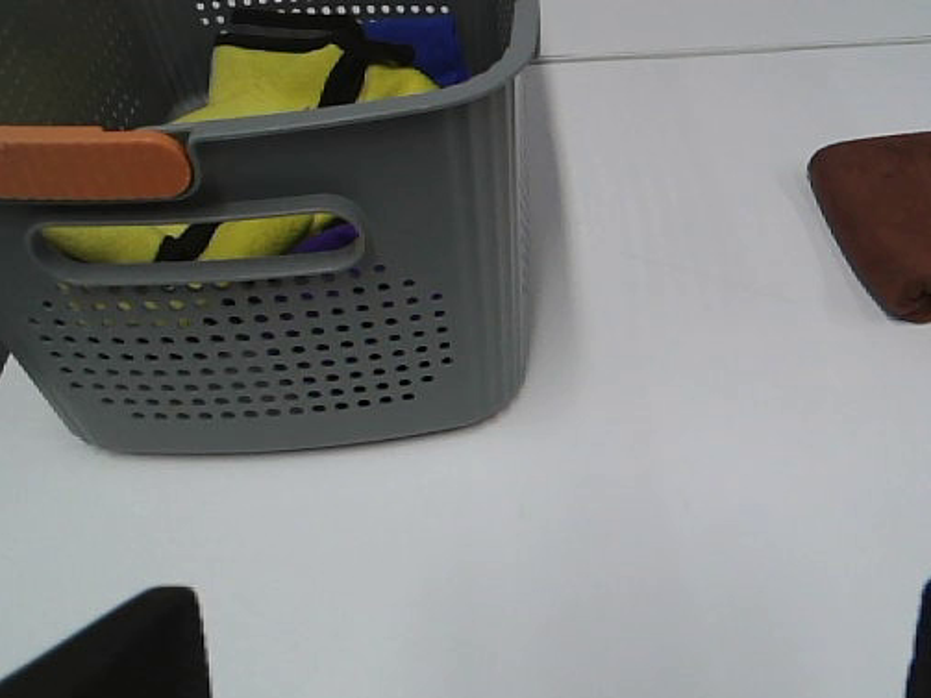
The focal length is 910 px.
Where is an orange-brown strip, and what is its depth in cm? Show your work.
Location: (80, 162)
Opposite edges: (80, 126), (80, 200)
Span in pixels = 200 - 126 = 74 px
Real span ≈ 2.3 cm
Distance = focal length × real span / span in pixels = 910 × 2.3 / 74 = 28.3 cm
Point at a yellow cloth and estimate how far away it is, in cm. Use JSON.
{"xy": [285, 95], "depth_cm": 50.0}
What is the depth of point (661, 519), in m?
0.407
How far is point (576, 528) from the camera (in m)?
0.405
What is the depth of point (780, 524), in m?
0.404
